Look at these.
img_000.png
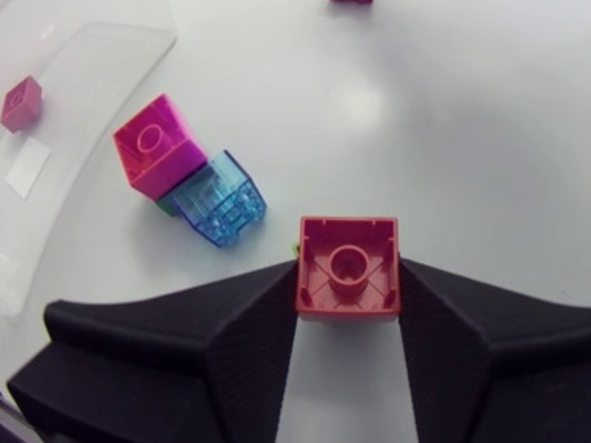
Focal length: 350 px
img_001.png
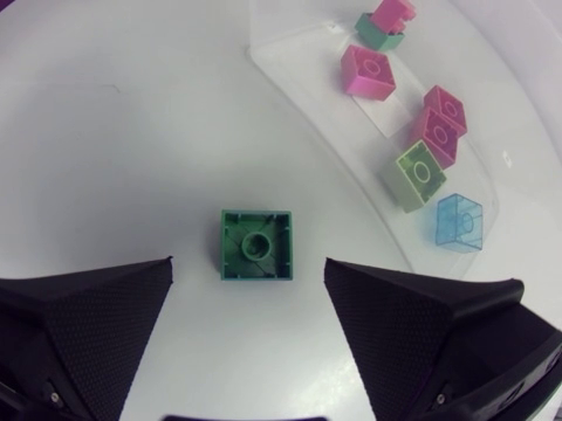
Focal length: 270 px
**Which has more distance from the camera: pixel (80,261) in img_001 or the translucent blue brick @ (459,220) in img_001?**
translucent blue brick @ (459,220) in img_001

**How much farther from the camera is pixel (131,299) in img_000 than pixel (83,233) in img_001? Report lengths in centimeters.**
4

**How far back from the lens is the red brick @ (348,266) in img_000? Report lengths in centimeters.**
12

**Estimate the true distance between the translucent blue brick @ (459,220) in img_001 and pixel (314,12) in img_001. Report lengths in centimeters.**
21

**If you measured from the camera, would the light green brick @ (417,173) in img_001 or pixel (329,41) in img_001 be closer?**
light green brick @ (417,173) in img_001

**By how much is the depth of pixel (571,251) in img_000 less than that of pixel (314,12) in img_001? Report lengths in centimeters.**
6

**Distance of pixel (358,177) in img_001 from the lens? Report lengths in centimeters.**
16

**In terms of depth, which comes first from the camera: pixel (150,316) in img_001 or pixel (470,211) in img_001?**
pixel (150,316) in img_001

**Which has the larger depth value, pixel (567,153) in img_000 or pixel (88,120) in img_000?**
pixel (88,120) in img_000

